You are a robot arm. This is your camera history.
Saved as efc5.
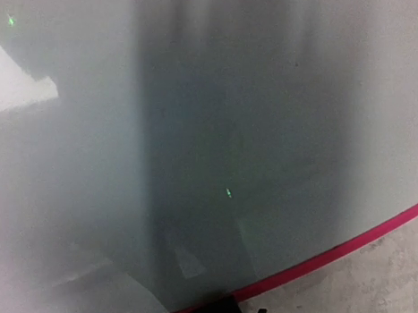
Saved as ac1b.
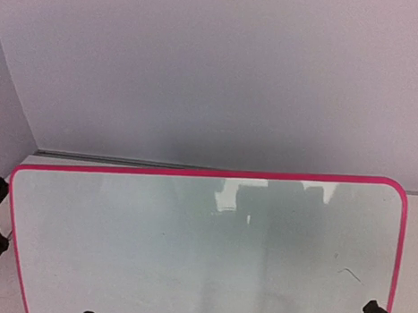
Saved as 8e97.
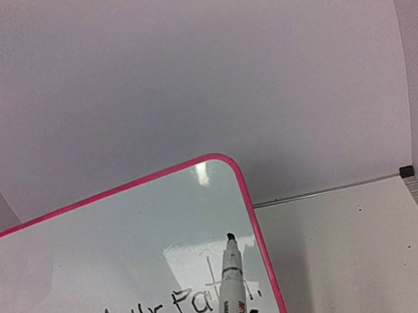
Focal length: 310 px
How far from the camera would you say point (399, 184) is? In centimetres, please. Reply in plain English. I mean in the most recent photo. The range from the camera to point (399, 184) is 50.7 centimetres.
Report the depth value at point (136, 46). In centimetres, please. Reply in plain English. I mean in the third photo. From the lens, point (136, 46) is about 54.3 centimetres away.
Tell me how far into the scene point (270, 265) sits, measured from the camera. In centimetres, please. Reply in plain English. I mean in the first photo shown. Measured from the camera, point (270, 265) is 10.6 centimetres away.
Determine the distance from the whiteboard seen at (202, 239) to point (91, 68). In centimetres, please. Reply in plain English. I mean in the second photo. distance from the whiteboard seen at (202, 239) to point (91, 68) is roughly 54.6 centimetres
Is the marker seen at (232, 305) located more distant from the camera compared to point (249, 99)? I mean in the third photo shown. no
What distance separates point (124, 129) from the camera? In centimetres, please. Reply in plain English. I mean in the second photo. Point (124, 129) is at a depth of 73.2 centimetres.
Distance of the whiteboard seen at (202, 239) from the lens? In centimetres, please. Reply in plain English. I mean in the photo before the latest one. From the lens, the whiteboard seen at (202, 239) is about 26.2 centimetres away.
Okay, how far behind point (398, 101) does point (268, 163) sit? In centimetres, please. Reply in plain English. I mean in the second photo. Relative to the camera, point (268, 163) is deeper than point (398, 101) by 17.6 centimetres.
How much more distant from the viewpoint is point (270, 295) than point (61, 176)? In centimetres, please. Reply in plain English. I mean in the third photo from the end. Along the optical axis, point (270, 295) is offset behind point (61, 176) by 2.6 centimetres.
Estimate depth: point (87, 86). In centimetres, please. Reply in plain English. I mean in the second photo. From where the picture was taken, point (87, 86) is about 68.8 centimetres away.
